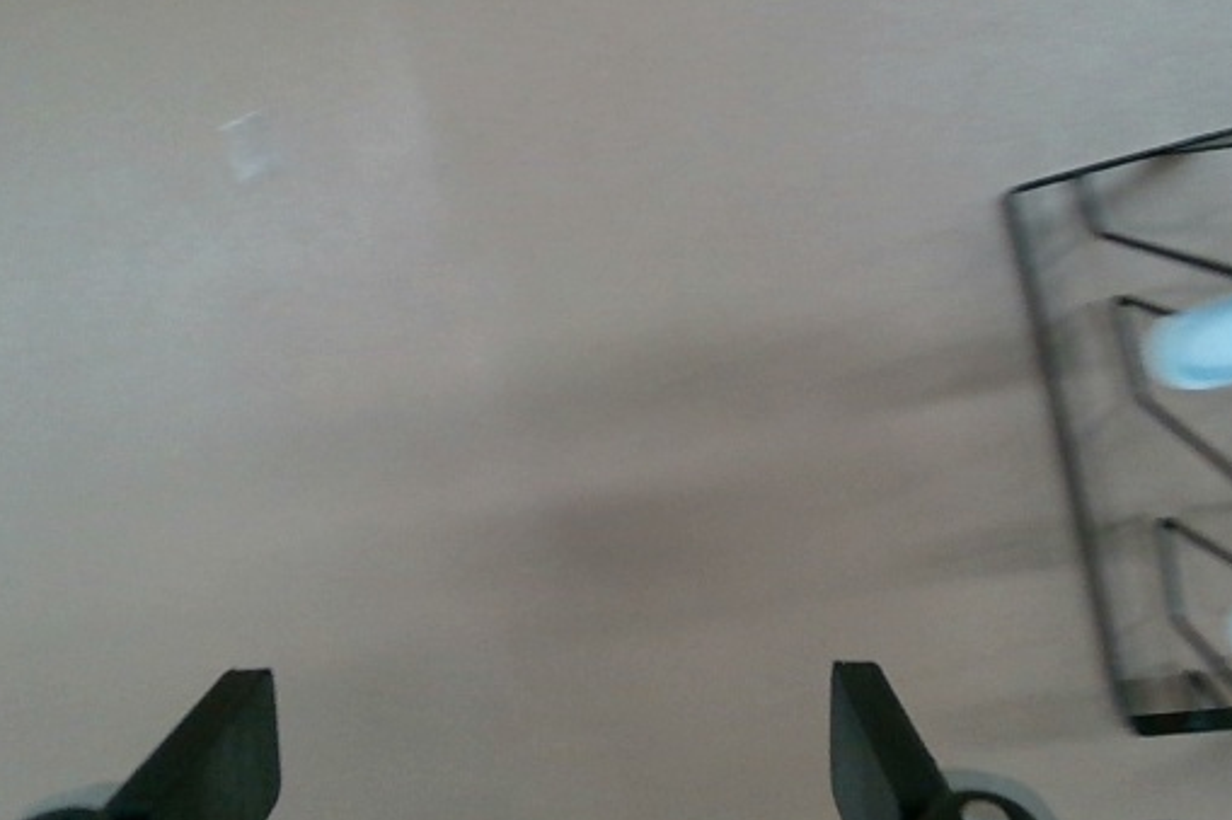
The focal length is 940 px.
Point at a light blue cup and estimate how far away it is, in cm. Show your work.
Location: (1225, 342)
Endpoints: (1202, 304), (1227, 385)
Span in pixels = √((1227 − 1202)² + (385 − 304)²) = 85 px
Real span ≈ 2.0 cm
Depth = focal length × real span ÷ span in pixels = 940 × 2.0 ÷ 85 = 22.1 cm
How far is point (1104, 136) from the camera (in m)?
0.355
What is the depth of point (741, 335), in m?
0.402
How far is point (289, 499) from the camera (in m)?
0.473
